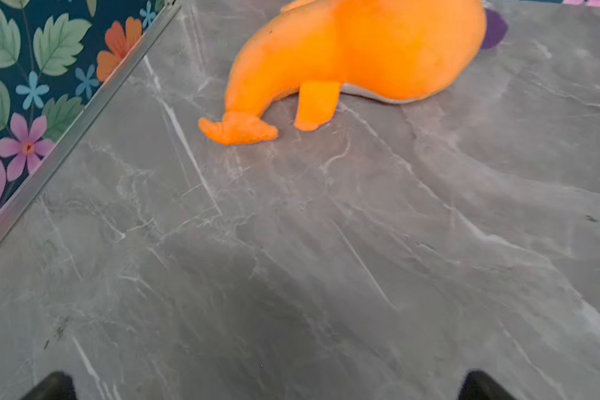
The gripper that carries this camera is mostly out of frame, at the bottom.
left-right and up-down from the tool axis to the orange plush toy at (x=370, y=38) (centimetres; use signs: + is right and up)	(7, 4)
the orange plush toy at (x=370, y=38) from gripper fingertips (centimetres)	24
